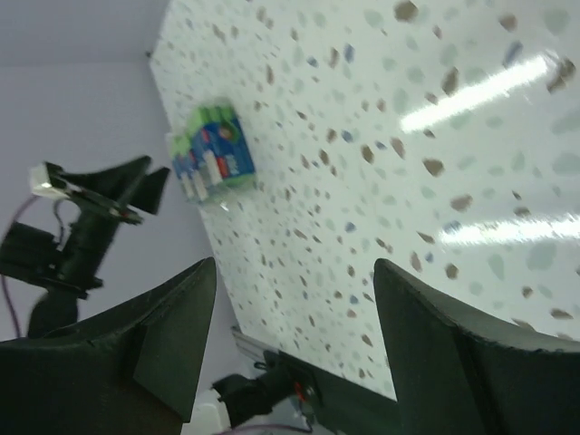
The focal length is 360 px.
**What depth would a depth sensor at the camera report for the surface at [222, 254]? A rough figure will do.**
84 cm.

**Camera distance of the surface at [320, 156]? A rough figure will do.**
43 cm.

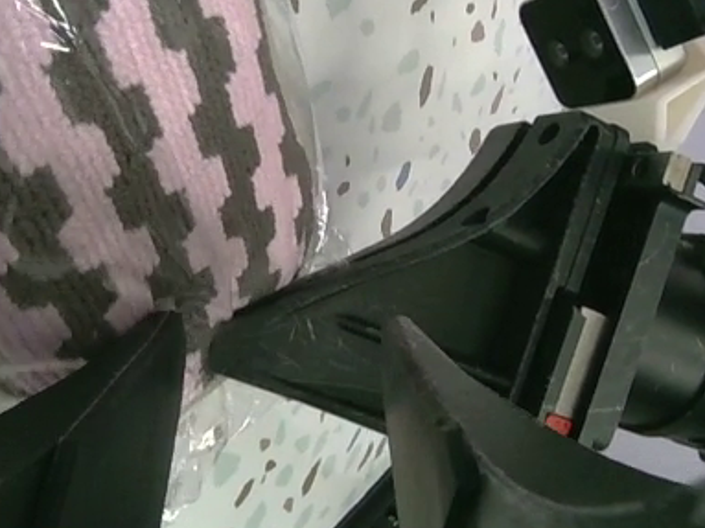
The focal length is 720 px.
**What depth would a depth sensor at the camera report for the surface at [46, 350]? A rough figure will do.**
13 cm.

**Camera distance of the surface at [573, 190]? A rough figure will do.**
19 cm.

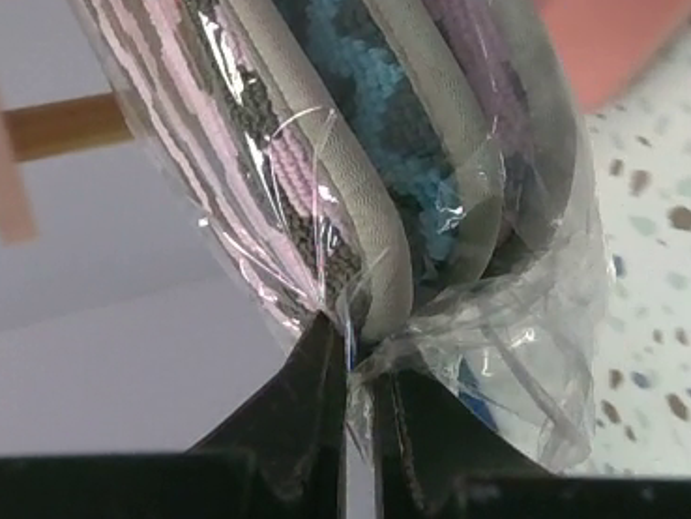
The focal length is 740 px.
**What depth would a depth sensor at the camera report for the surface at [602, 386]? A rough figure will do.**
54 cm.

**Camera distance of the surface at [457, 334]? A rough figure will do.**
12 cm.

